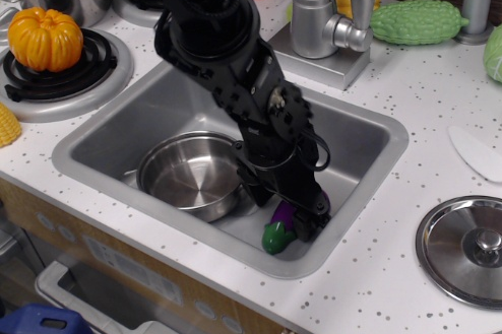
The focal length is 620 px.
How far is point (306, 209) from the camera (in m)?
0.49
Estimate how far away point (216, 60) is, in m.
0.32
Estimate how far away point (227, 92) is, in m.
0.37
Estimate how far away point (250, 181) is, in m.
0.52
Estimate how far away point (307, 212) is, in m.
0.49
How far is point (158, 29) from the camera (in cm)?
34.1
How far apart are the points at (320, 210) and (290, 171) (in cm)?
3.8
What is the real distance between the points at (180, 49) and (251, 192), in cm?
22.4
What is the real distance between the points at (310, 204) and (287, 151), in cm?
5.1
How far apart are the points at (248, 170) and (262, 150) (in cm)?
7.6
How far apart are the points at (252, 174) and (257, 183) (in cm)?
1.6
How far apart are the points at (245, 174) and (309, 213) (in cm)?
6.8
